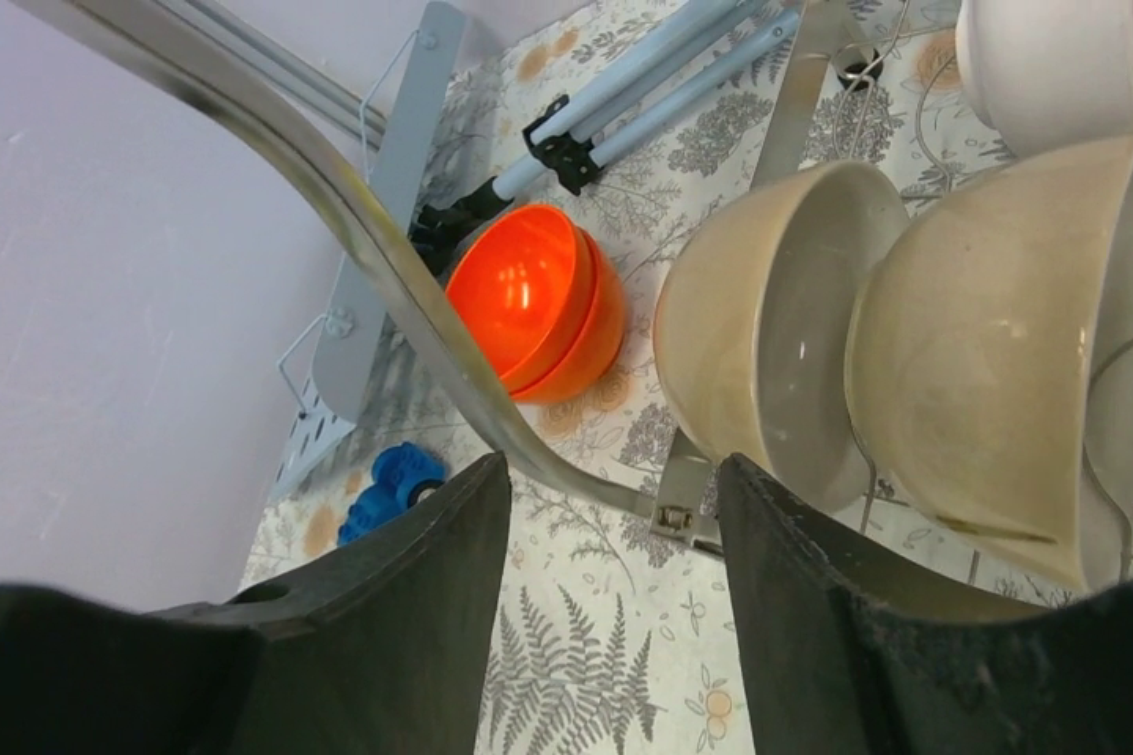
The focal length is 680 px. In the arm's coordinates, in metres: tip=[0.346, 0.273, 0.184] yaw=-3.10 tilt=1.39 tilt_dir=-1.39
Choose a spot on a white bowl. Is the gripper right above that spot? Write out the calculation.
White bowl: at (1051, 54)
Spot straight below the gripper: (896, 584)
Offset right in the image ≈ 0.105 m
Offset up in the image ≈ 0.113 m
Image right, in the arm's axes = (cos(yaw), sin(yaw)) = (cos(-3.10), sin(-3.10)) = (-0.999, -0.042)
Image up, in the arm's axes = (-sin(yaw), cos(yaw)) = (0.042, -0.999)
Move = offset right × image right + offset up × image up = 0.105 × (-0.999, -0.042) + 0.113 × (0.042, -0.999) = (-0.100, -0.117) m
New position = tip + move = (0.346, 0.273) + (-0.100, -0.117) = (0.246, 0.156) m
Distance to move = √((-0.100)² + (-0.117)²) = 0.154 m
Lined up (within 0.02 m)? 0.154 ≥ 0.02, so no
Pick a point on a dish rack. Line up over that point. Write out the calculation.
Dish rack: at (170, 58)
Spot straight below the gripper: (896, 584)
Offset right in the image ≈ -0.024 m
Offset up in the image ≈ 0.058 m
Image right, in the arm's axes = (cos(yaw), sin(yaw)) = (cos(-3.10), sin(-3.10)) = (-0.999, -0.042)
Image up, in the arm's axes = (-sin(yaw), cos(yaw)) = (0.042, -0.999)
Move = offset right × image right + offset up × image up = -0.024 × (-0.999, -0.042) + 0.058 × (0.042, -0.999) = (0.026, -0.057) m
New position = tip + move = (0.346, 0.273) + (0.026, -0.057) = (0.372, 0.216) m
Distance to move = √(0.026² + (-0.057)²) = 0.063 m
Lined up before the move (within 0.02 m)? 0.063 ≥ 0.02, so no
